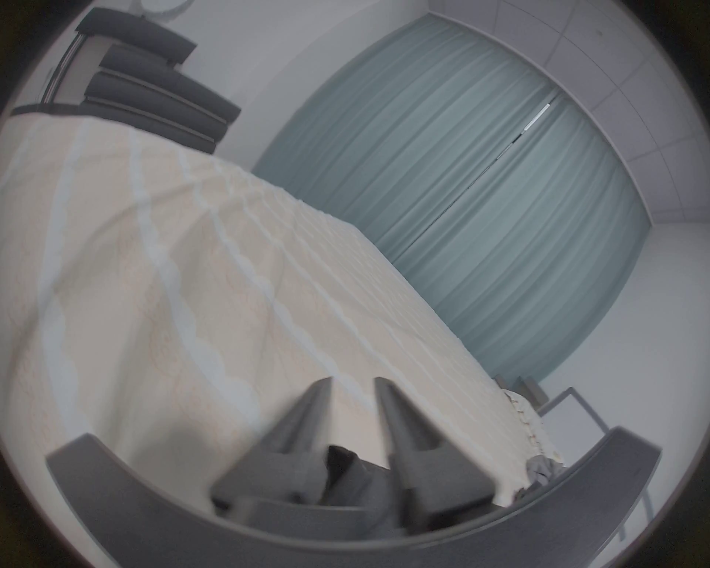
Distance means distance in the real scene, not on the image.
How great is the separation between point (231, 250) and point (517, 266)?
1.585 metres

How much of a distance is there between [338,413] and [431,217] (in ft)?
4.480

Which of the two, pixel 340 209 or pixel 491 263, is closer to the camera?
pixel 491 263

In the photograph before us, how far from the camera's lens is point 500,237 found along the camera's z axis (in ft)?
3.653

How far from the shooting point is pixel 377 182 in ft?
4.322

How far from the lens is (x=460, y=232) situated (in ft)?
3.917

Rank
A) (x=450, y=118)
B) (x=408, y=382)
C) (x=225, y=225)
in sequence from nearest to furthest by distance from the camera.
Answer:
1. (x=225, y=225)
2. (x=408, y=382)
3. (x=450, y=118)

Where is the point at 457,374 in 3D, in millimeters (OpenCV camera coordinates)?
(269, 235, 432)

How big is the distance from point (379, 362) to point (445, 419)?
135 millimetres

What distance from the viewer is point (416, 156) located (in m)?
1.206

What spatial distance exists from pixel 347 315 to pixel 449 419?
0.707 feet

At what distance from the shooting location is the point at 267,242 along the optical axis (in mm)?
224

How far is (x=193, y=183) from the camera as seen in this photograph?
0.174 metres

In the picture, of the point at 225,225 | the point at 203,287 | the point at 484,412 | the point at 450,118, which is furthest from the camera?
the point at 450,118

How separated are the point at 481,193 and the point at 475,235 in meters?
0.308

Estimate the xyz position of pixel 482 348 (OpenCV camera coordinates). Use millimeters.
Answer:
(981, 495, 1258)

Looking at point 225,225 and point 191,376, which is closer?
point 191,376

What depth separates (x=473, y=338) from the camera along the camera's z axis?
4.145 feet

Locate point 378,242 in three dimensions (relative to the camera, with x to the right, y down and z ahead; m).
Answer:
(0.174, -0.304, 1.362)

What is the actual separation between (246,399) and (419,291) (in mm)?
1339

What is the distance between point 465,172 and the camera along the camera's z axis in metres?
1.122

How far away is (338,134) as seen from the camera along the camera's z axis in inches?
52.76

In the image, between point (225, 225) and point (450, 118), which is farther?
point (450, 118)
